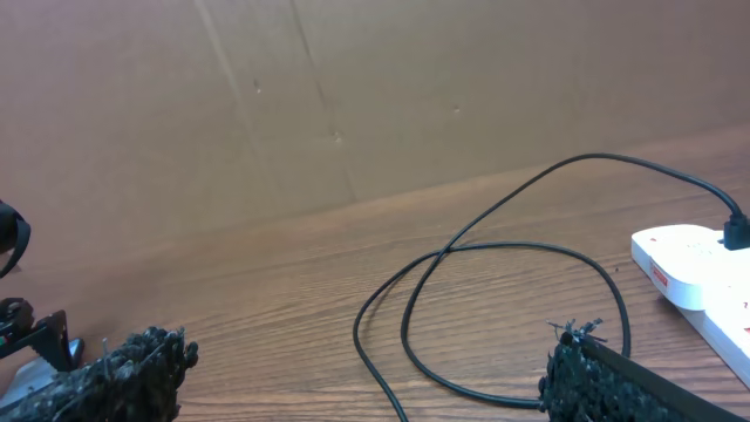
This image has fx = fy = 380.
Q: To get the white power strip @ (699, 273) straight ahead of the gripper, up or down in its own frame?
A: For pointing at the white power strip @ (699, 273), the required vertical shift in the end effector's frame is down.
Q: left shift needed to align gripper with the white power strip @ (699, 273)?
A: No.
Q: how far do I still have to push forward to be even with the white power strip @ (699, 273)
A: Measured along the approach axis, the fingertips are short of the white power strip @ (699, 273) by 5.9 inches.
